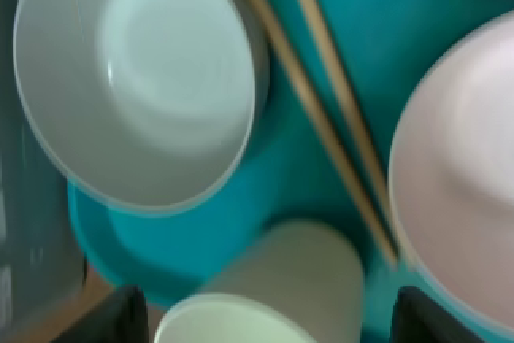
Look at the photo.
- the white bowl at (141,54) distance along gripper axis (centimeters): 17.8
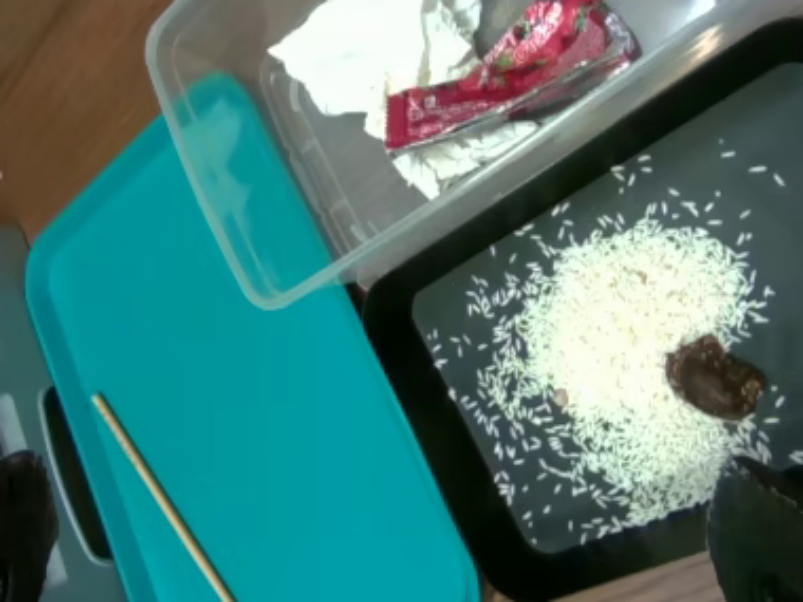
- the crinkled red wrapper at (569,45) distance along gripper axis (centimeters): 28.9
